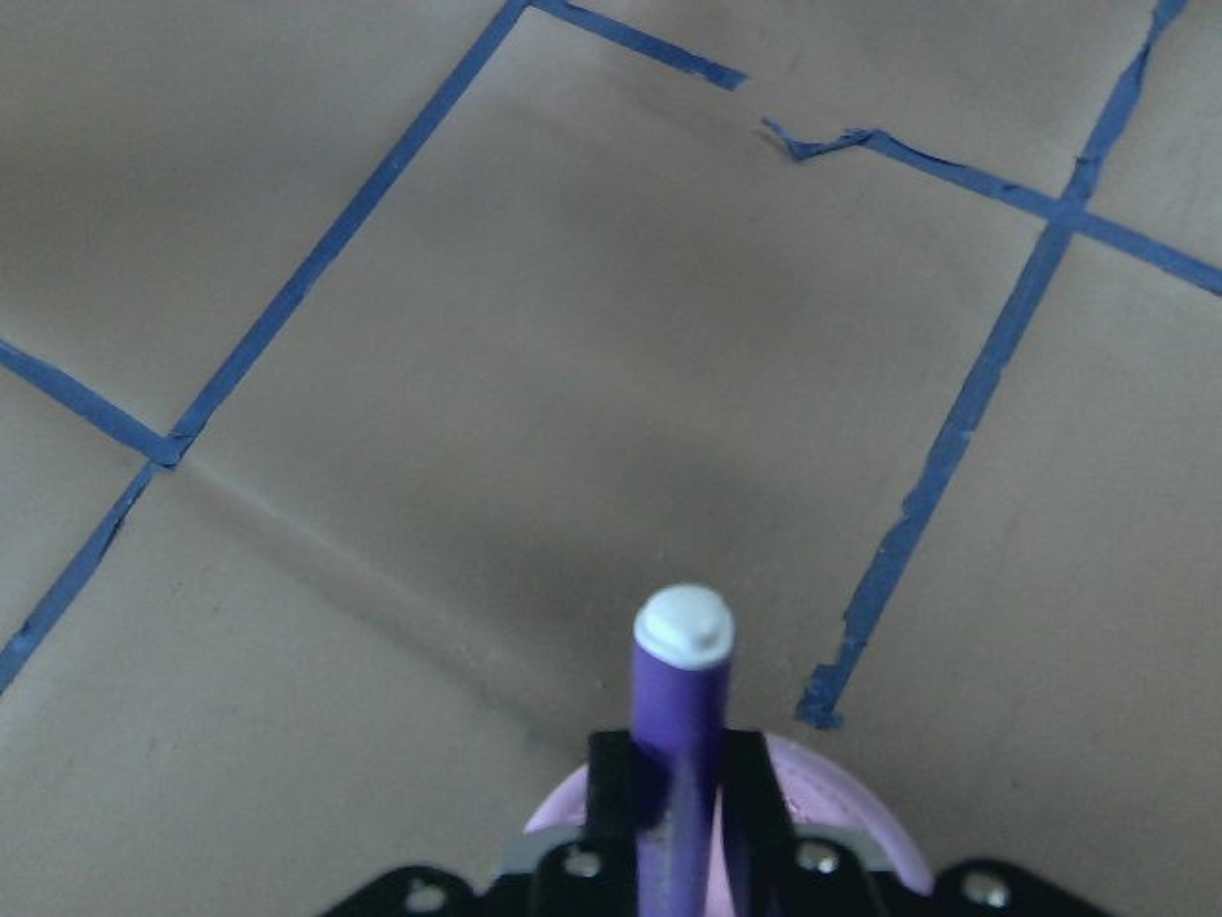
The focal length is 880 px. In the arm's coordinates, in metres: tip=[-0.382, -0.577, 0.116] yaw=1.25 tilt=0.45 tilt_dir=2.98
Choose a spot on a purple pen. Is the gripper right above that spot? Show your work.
Purple pen: at (684, 625)
Where the gripper would land: (684, 779)
Gap right in the image ≈ 0.001 m
Gap up in the image ≈ 0.022 m
Image right, in the arm's axes = (cos(yaw), sin(yaw)) = (cos(1.25), sin(1.25)) = (0.315, 0.949)
Image up, in the arm's axes = (-sin(yaw), cos(yaw)) = (-0.949, 0.315)
Move = gap right · image right + gap up · image up = 0.001 · (0.315, 0.949) + 0.022 · (-0.949, 0.315) = (-0.021, 0.008) m
Goal = tip + move = (-0.382, -0.577) + (-0.021, 0.008) = (-0.403, -0.569) m
Distance to move = √((-0.021)² + 0.008²) = 0.022 m
Lined up (within 0.02 m)? 0.022 ≥ 0.02, so no
